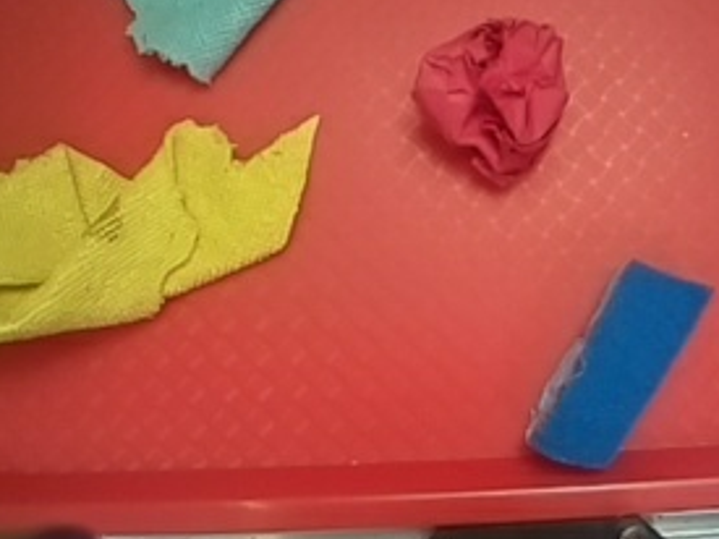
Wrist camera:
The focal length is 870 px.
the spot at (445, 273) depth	29.8 cm
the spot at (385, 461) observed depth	29.5 cm
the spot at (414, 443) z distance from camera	29.5 cm
